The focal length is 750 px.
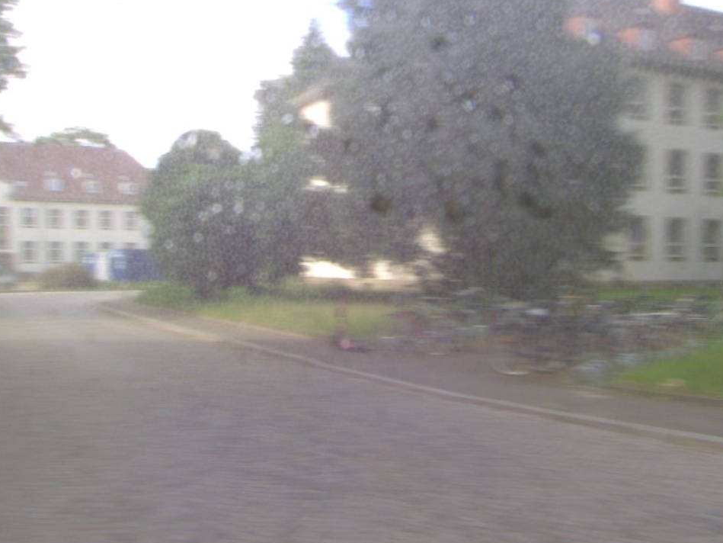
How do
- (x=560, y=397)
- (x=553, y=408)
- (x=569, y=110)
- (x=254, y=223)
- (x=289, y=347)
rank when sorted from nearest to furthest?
1. (x=553, y=408)
2. (x=560, y=397)
3. (x=289, y=347)
4. (x=569, y=110)
5. (x=254, y=223)

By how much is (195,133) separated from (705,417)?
24579mm

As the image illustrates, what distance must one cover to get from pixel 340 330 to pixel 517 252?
6.67 metres

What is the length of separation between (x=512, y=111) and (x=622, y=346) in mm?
9583

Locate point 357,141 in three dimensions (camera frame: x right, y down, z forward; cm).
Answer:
(-14, -353, 2115)

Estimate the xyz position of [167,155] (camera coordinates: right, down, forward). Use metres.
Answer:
(-7.60, -4.33, 28.80)

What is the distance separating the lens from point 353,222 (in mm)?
21252

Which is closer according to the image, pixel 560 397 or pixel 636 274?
pixel 560 397

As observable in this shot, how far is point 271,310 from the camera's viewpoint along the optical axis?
2139cm

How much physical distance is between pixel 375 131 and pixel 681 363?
12.2 m

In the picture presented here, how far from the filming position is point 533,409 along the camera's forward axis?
8.78m

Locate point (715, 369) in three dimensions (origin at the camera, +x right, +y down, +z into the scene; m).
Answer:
(4.42, 1.18, 9.66)

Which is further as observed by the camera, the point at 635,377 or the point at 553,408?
the point at 635,377

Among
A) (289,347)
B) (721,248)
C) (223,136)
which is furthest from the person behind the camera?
(721,248)

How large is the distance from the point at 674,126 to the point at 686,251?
21.0ft

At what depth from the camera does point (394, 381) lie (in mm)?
10969

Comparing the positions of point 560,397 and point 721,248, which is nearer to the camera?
point 560,397

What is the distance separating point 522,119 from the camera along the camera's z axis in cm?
2022

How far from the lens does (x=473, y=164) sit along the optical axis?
1938 cm

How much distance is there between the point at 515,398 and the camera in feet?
31.3

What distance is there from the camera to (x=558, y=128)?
2295cm

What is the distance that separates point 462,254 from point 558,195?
3588 millimetres

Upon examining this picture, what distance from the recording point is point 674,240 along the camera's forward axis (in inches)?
1655
